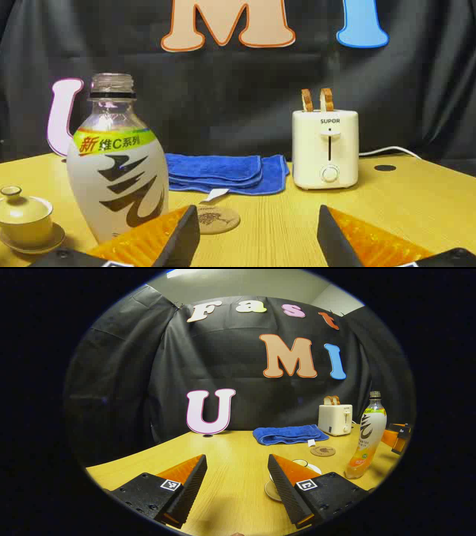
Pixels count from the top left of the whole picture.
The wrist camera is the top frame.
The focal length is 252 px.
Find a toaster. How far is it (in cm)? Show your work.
Location: (325, 147)
Edge pixels: (292, 149), (358, 149)
Size in the image = 358 - 292 = 66 px
Actual size ≈ 11.6 cm
Depth = focal length × actual size / size in the image = 252 × 11.6 / 66 = 44.3 cm
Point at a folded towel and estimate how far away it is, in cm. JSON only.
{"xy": [225, 173], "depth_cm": 48.5}
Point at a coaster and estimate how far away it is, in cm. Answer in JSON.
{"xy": [218, 218], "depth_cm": 31.7}
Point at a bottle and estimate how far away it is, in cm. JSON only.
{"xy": [118, 167], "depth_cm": 12.0}
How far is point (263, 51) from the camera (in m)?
0.625
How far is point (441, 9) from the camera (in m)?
0.578
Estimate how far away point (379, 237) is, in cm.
10.1
